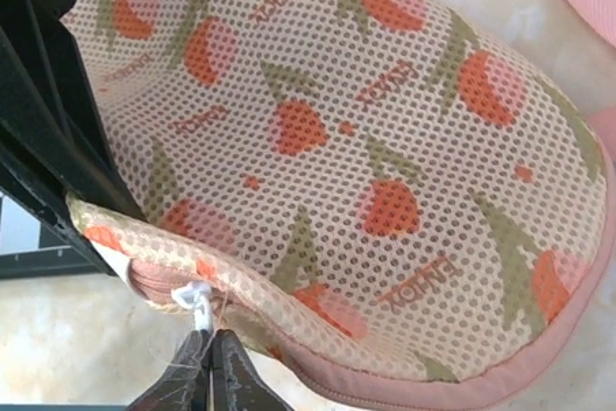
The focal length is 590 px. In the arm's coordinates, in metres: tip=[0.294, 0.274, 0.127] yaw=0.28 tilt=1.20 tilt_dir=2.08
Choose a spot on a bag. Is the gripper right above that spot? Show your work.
Bag: pixel (363, 165)
Where the gripper would land: (356, 375)
Offset right in the picture: about 0.030 m
Offset up in the picture: about 0.057 m
Picture right, in the arm's axes = (cos(yaw), sin(yaw)) = (cos(0.28), sin(0.28)) = (0.961, 0.276)
Picture up, in the arm's axes = (-sin(yaw), cos(yaw)) = (-0.276, 0.961)
Move = offset right * picture right + offset up * picture up = 0.030 * (0.961, 0.276) + 0.057 * (-0.276, 0.961) = (0.013, 0.063) m
New position = tip + move = (0.294, 0.274) + (0.013, 0.063) = (0.307, 0.337) m
Distance to move = sqrt(0.013^2 + 0.063^2) = 0.064 m
Lined up (within 0.02 m)? 0.064 >= 0.02, so no
